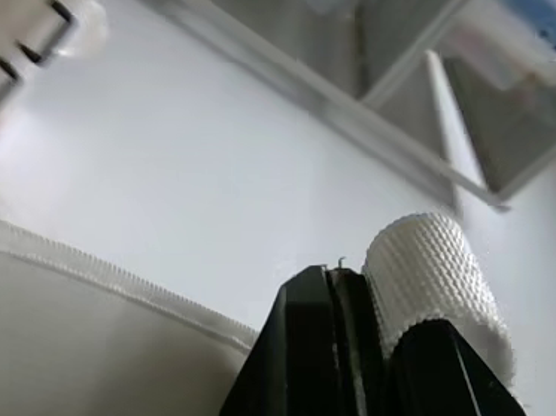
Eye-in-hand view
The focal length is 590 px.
**Which object lies further away from the lens, the surface at (84, 354) or the surface at (321, 361)?
a. the surface at (84, 354) b. the surface at (321, 361)**
a

**distance camera the surface at (12, 260)
a. 19.8 centimetres b. 9.5 centimetres**
b

**How far back from the lens is the surface at (131, 333)?
a. 3.2 centimetres b. 1.9 centimetres c. 5.6 centimetres d. 9.7 centimetres**
d

**What's the z-distance of the surface at (367, 391) from the camera?
a. 2.3 centimetres b. 4.8 centimetres c. 6.8 centimetres d. 3.3 centimetres**
c

**Report the depth value at the surface at (477, 357).
a. 13.5 centimetres b. 7.0 centimetres**
b

**What is the true 3D distance from the surface at (321, 361) to the surface at (82, 369)?
a. 6.3 centimetres b. 4.2 centimetres**
b

**Guess how far the surface at (82, 369) is from the lens.
a. 12.8 centimetres b. 9.0 centimetres c. 6.3 centimetres d. 4.4 centimetres**
b

